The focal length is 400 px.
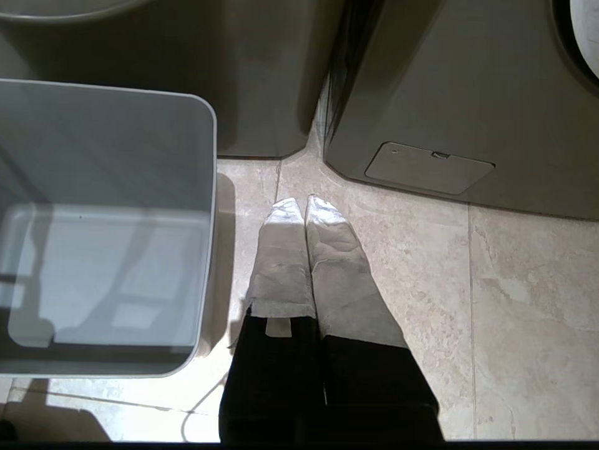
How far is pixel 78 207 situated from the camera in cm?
62.5

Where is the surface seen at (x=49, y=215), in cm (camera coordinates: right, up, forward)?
(-40.8, 1.5, 62.9)

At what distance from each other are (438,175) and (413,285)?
0.183 meters

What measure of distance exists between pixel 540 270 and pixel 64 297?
78.7 centimetres

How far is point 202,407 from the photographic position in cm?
57.9

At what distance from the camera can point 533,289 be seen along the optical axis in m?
0.710

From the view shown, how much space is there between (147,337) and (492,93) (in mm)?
564

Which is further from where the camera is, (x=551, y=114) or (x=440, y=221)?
(x=440, y=221)

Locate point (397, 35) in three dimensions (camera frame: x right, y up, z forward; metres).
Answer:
(0.101, 0.197, 0.427)

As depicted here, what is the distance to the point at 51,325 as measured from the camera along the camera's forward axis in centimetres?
58.0

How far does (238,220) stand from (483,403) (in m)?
0.480

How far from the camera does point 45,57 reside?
0.464 m

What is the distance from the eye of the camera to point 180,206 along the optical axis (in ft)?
2.085

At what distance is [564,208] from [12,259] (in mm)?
904

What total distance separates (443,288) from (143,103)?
1.770ft

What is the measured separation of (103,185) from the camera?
1.860ft

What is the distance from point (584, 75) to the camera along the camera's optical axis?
43.0cm

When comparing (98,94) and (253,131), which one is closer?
(98,94)

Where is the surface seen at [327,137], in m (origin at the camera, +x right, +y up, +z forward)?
(0.046, 0.146, 0.678)

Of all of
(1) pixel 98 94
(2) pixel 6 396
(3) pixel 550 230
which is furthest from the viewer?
(3) pixel 550 230

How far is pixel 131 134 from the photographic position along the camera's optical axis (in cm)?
45.7

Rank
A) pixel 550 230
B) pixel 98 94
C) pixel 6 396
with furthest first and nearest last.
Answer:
pixel 550 230 → pixel 6 396 → pixel 98 94

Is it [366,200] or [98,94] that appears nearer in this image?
[98,94]
